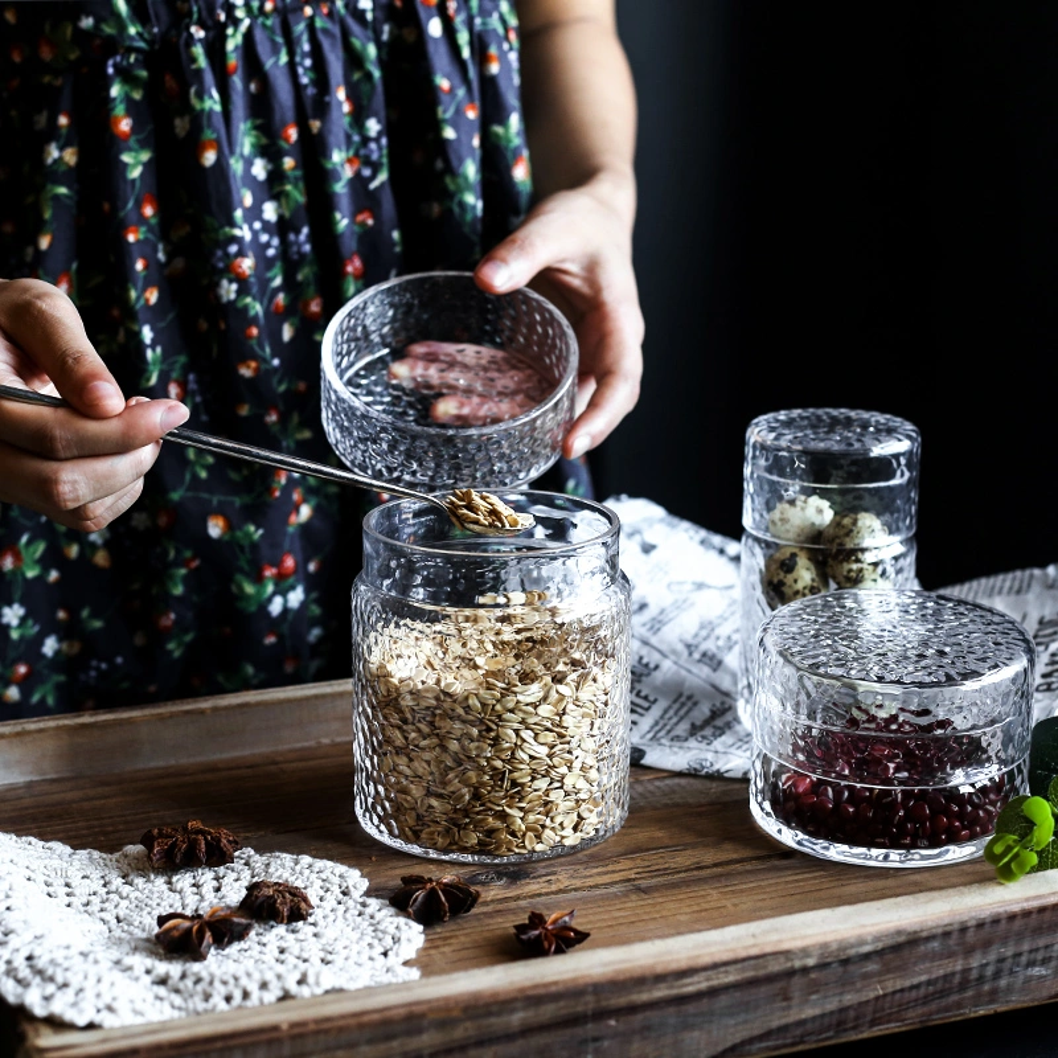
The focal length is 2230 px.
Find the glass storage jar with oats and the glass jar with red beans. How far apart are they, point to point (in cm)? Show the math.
Glass storage jar with oats: at (491, 681), depth ≈ 77.6 cm
Glass jar with red beans: at (890, 724), depth ≈ 77.9 cm
Gap across the image ≈ 14.0 cm
Depth gap = 77.9 - 77.6 = 0.3 cm
Total distance = sqrt(gap across the image^2 + depth gap^2) = sqrt(14.0^2 + 0.3^2) = 14.0 cm
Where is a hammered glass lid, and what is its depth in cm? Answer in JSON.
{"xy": [897, 660], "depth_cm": 79.6}
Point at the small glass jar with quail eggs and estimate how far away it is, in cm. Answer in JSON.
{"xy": [823, 513], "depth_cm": 90.2}
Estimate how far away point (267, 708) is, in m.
0.900
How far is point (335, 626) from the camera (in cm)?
107.0
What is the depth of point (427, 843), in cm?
79.7
